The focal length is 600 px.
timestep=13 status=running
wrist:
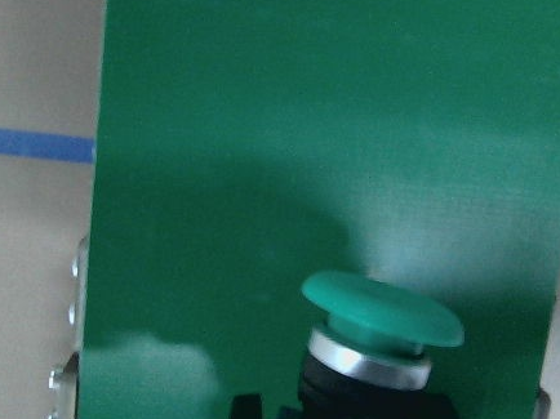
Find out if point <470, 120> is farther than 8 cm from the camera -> Yes
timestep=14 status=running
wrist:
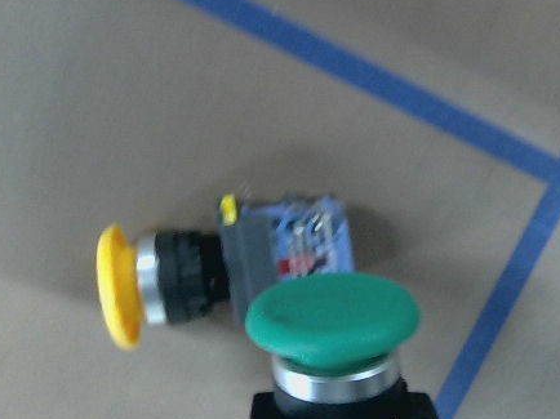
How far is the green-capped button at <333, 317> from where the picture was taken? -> 13.7 cm
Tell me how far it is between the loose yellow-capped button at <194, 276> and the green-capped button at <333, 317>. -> 5.9 cm
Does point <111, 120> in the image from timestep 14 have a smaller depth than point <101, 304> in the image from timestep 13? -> No
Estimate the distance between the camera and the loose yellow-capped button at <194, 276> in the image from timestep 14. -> 18.2 cm
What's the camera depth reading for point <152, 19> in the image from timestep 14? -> 19.7 cm
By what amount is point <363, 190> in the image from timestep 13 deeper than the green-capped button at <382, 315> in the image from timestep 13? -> 3.0 cm
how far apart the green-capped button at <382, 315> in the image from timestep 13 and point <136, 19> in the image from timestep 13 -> 10.3 cm
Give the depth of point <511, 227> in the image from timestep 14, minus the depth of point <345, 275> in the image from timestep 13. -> 3.9 cm
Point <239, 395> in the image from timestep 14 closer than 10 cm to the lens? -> No
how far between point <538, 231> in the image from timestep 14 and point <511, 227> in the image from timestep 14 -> 1.0 cm
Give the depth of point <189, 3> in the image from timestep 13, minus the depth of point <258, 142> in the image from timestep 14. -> -4.0 cm
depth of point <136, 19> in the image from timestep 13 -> 16.4 cm
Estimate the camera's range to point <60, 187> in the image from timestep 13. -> 24.1 cm
